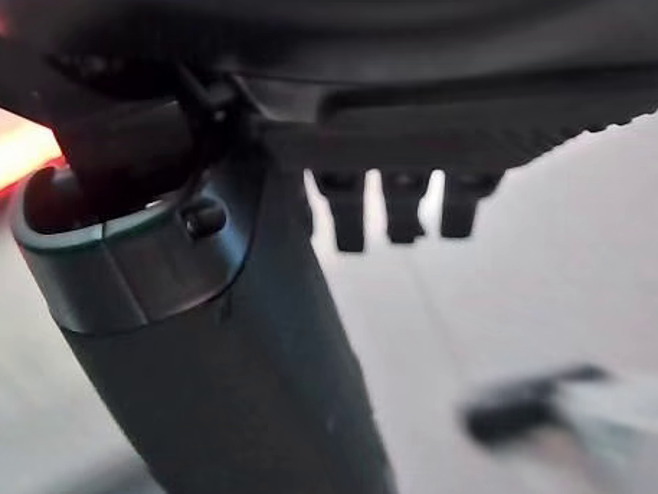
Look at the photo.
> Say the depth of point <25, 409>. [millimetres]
632
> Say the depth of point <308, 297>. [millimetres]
66
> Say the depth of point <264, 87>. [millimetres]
51
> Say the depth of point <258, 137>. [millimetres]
56
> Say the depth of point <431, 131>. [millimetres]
55
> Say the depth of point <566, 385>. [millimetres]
471
